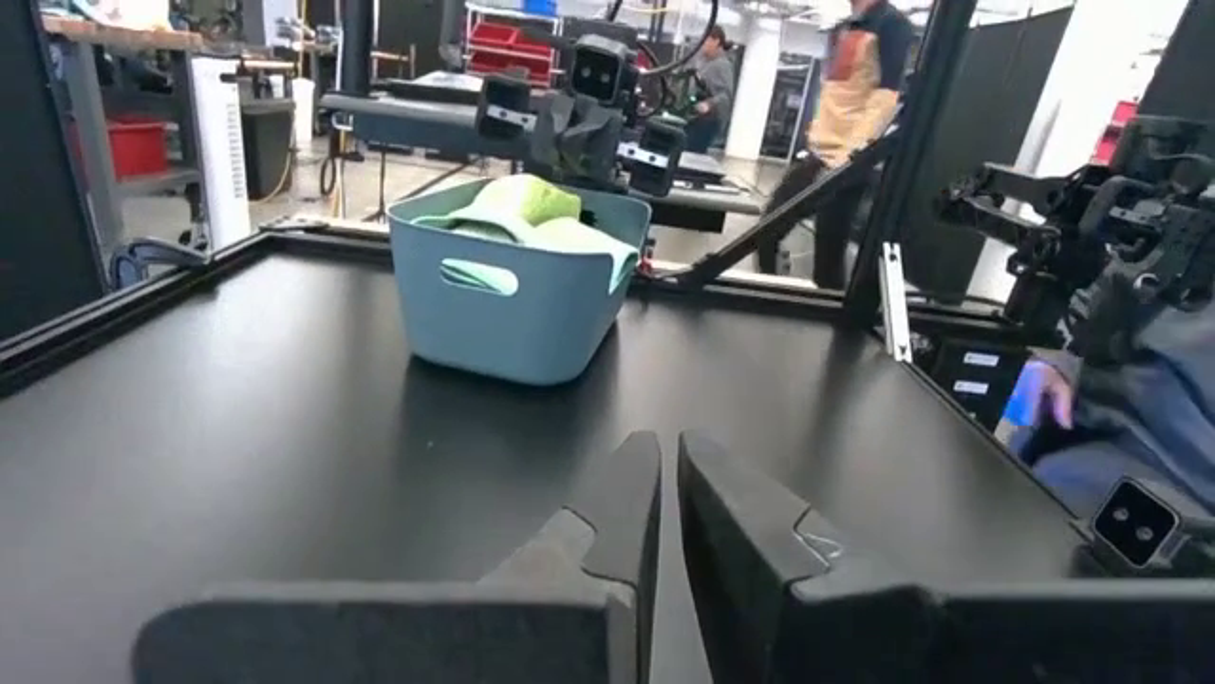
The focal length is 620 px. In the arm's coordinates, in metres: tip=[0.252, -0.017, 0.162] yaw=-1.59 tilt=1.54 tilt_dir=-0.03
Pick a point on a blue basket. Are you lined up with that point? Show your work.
Blue basket: at (524, 335)
Spot straight below the gripper: below the picture
Gap right in the picture ≈ -0.061 m
Gap up in the picture ≈ 0.339 m
Picture right, in the arm's axes = (cos(yaw), sin(yaw)) = (cos(-1.59), sin(-1.59)) = (-0.019, -1.000)
Picture up, in the arm's axes = (-sin(yaw), cos(yaw)) = (1.000, -0.019)
Move = gap right * picture right + gap up * picture up = -0.061 * (-0.019, -1.000) + 0.339 * (1.000, -0.019) = (0.340, 0.055) m
Goal = tip + move = (0.252, -0.017) + (0.340, 0.055) = (0.592, 0.038) m
Distance to move = sqrt(0.340^2 + 0.055^2) = 0.344 m
Lined up (within 0.02 m)? 0.344 >= 0.02, so no
